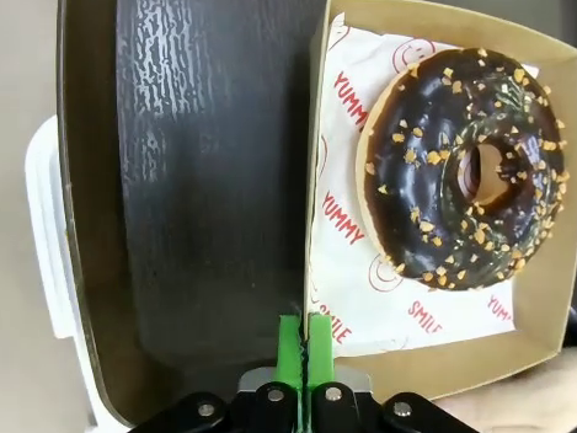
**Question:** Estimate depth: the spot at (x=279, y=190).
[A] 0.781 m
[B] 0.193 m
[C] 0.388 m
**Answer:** B

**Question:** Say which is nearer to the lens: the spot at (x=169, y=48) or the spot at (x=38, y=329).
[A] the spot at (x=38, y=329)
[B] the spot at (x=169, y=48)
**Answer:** B

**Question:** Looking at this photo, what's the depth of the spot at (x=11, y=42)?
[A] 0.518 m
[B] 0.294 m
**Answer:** B

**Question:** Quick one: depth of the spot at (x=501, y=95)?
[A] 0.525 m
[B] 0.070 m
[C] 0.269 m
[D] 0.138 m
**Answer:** D

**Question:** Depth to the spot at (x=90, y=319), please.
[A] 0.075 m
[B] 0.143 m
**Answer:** B

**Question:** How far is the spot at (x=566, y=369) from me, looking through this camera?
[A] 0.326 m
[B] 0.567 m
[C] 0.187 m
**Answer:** C

